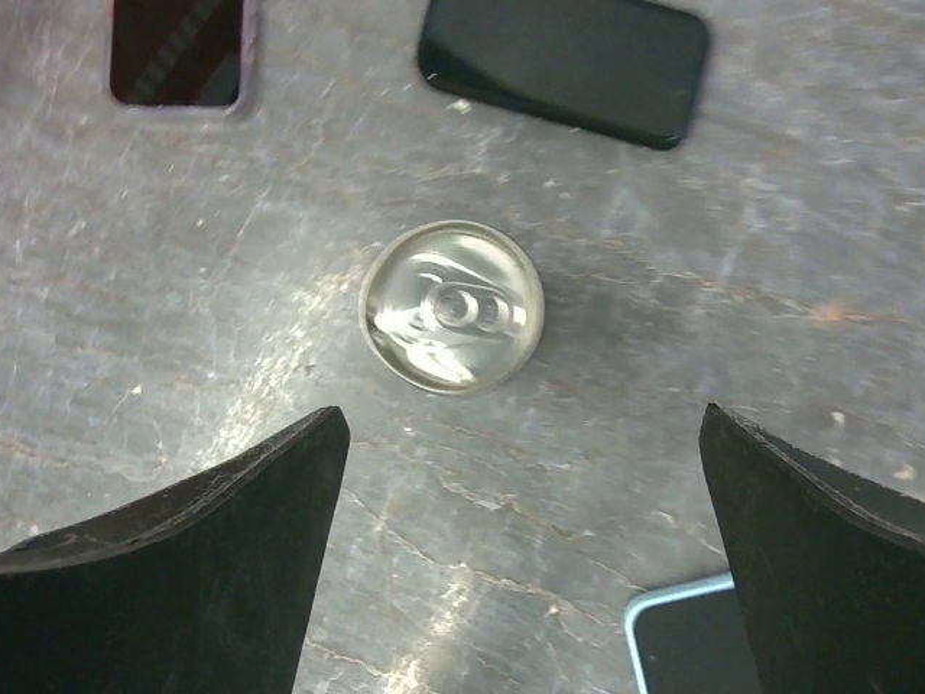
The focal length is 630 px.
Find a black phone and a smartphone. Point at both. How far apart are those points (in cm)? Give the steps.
Black phone: at (182, 39), depth ≈ 33.2 cm
Smartphone: at (590, 64), depth ≈ 33.1 cm
Gap in the image plane ≈ 21.9 cm
Depth gap = 33.2 - 33.1 = 0.1 cm
Total distance = √(gap in the image plane² + depth gap²) = √(21.9² + 0.1²) = 21.9 cm
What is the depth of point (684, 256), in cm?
34.0
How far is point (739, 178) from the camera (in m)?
0.341
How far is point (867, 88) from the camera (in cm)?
34.3
